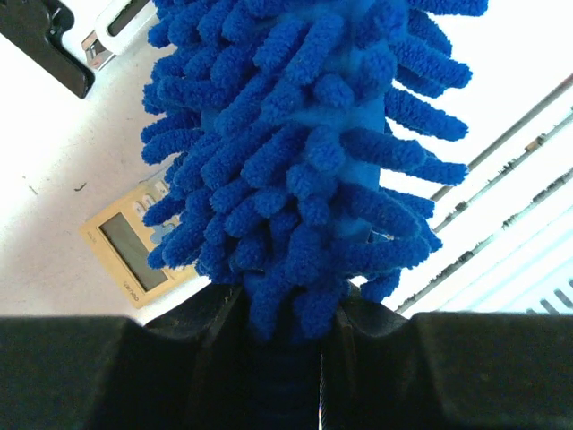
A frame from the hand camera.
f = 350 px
The spot at pixel (431, 394) has a depth from the camera of 3 cm.
In the real scene, the spot at pixel (305, 71) and the spot at pixel (503, 237) are separated by 22 cm, point to point.
In this image, the depth of the spot at pixel (413, 287) is roughly 25 cm.
From the viewpoint of this photo, the spot at pixel (502, 136) is 22 cm away.
